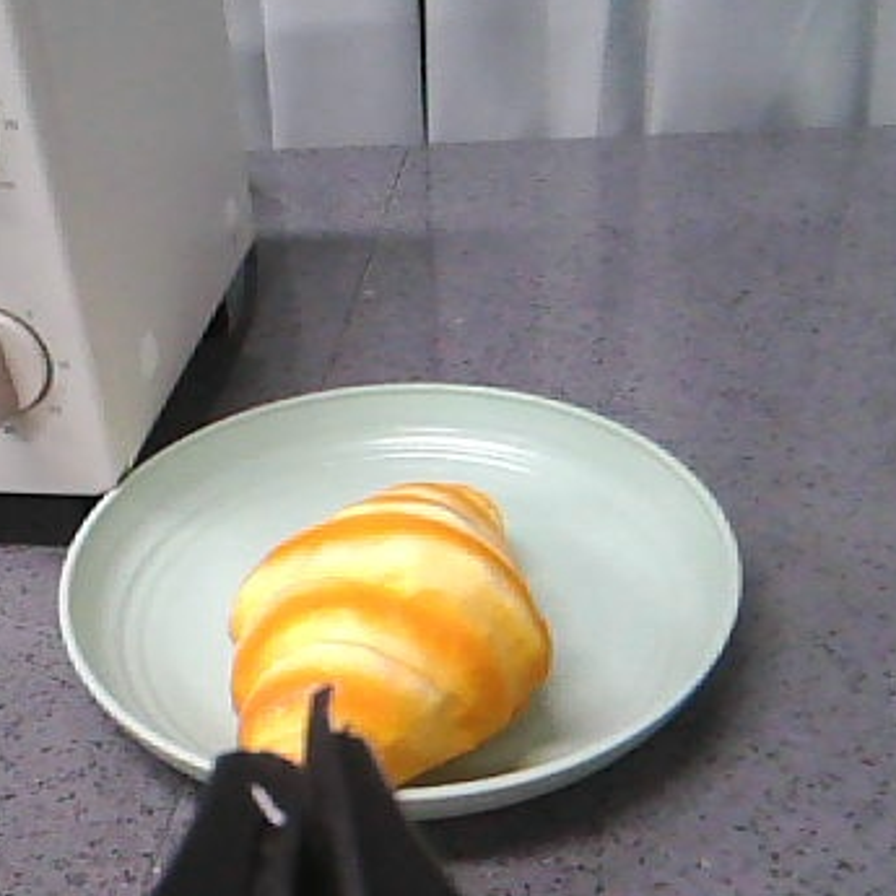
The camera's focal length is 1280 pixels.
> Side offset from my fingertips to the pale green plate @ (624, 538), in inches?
4.1 inches right or so.
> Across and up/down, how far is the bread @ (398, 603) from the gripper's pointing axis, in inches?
It's 1.0 inches right and 2.3 inches down in the gripper's frame.
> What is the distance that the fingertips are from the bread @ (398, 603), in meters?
My estimate: 0.188 meters.
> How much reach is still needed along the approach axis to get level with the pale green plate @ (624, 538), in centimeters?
Looks like 27.0 centimeters.
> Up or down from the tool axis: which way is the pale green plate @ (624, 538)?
It's down in the gripper's frame.
